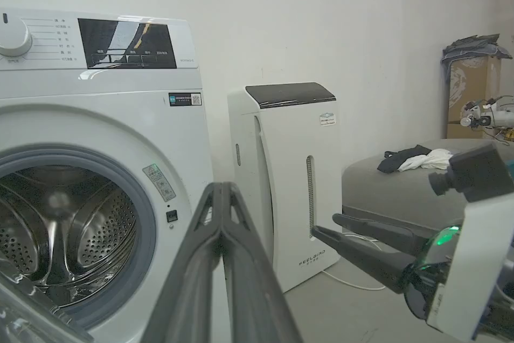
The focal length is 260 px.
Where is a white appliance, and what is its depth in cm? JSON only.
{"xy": [283, 114], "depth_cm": 82.9}
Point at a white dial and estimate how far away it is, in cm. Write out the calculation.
Position in the image: (9, 39)
Edges: (1, 15), (15, 56)
Size in the image = √((15 - 1)² + (56 - 15)²) = 43 px
Real size ≈ 5.7 cm
Distance from the camera = focal length · real size / size in the image = 260 · 5.7 / 43 = 34.5 cm
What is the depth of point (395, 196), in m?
1.182
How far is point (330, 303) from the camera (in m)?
0.906
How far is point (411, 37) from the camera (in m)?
1.546
